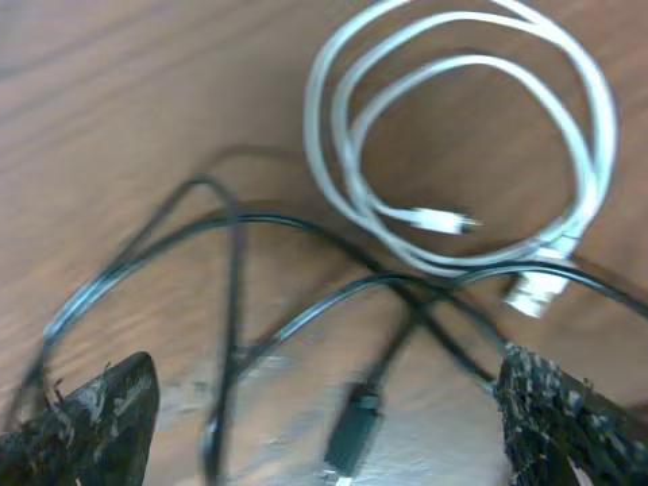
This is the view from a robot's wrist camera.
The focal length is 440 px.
Question: How far is the white coil at (596, 122) from me, looking through this camera? Round it.
Answer: It's about 0.18 meters away.

Question: Checking: how far is the surface at (510, 394) from my camera right now? Round it.
Answer: I'd say 0.08 meters.

Question: Tell me how far into the scene the surface at (613, 172) sits, measured from the camera. Round it.
Answer: 0.18 meters from the camera.

Question: what depth is the surface at (552, 116) at
Round it.
Answer: Estimated at 0.19 meters.

